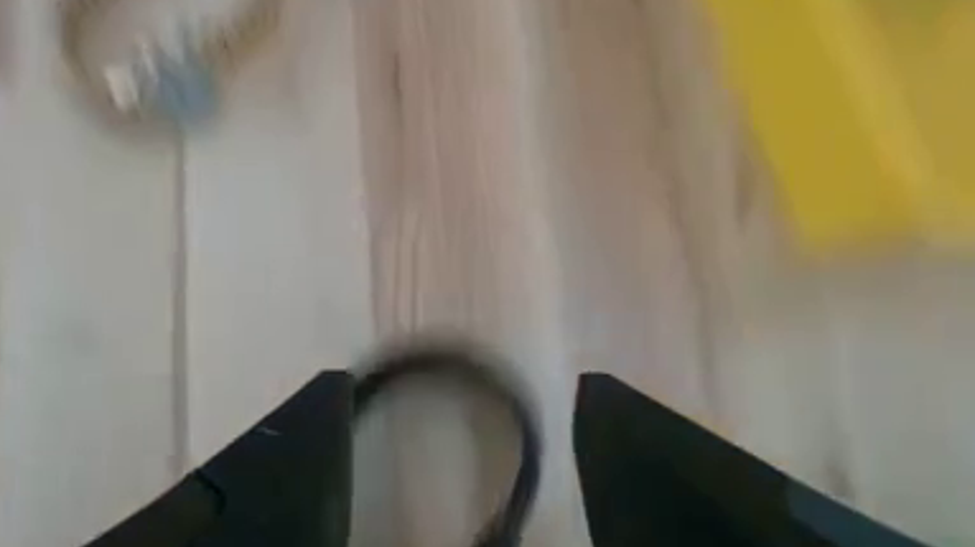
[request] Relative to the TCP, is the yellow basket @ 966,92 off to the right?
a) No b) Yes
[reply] b)
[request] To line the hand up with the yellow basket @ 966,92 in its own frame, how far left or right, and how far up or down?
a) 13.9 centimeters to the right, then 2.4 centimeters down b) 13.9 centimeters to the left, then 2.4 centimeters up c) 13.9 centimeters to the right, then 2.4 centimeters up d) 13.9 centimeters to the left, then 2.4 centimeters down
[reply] c)
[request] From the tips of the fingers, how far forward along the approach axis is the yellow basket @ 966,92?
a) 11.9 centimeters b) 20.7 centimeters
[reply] a)
